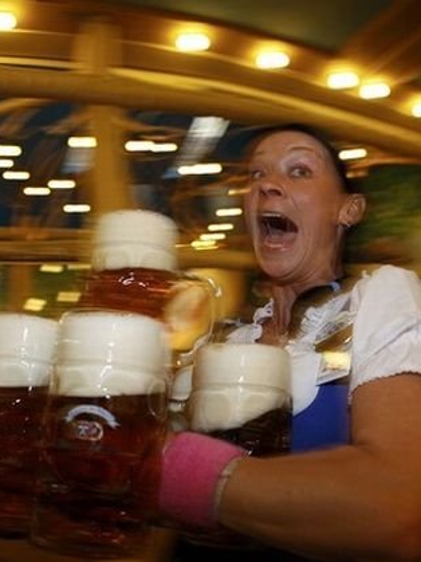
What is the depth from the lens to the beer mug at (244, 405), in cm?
95.4
